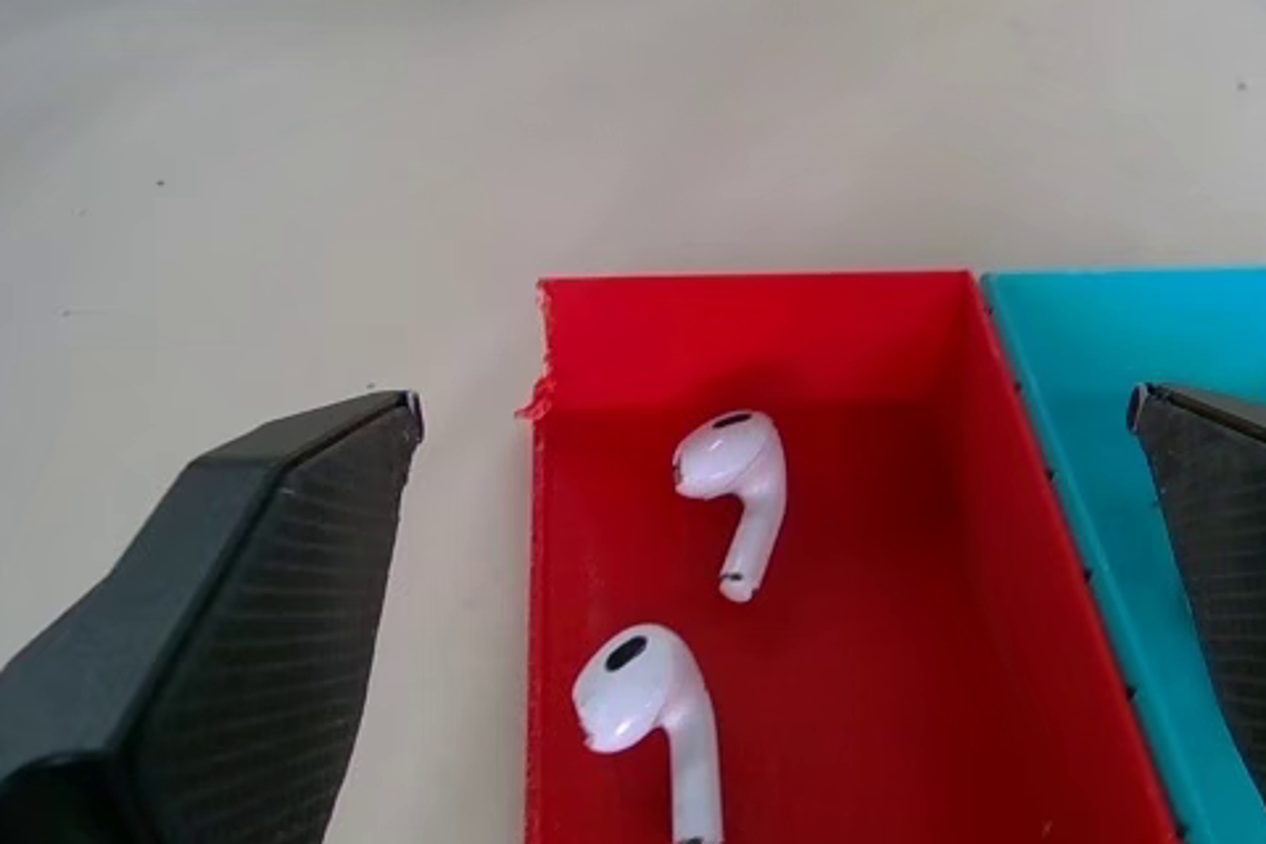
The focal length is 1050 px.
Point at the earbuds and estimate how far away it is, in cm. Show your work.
Location: (737, 489)
Opposite edges: (710, 423), (769, 555)
Size in the image = √((769 - 710)² + (555 - 423)²) = 145 px
Physical size ≈ 2.6 cm
Distance = focal length · physical size / size in the image = 1050 · 2.6 / 145 = 18.8 cm
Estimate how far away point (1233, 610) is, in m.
0.09
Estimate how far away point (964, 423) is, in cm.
19.8
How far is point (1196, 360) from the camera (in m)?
0.21
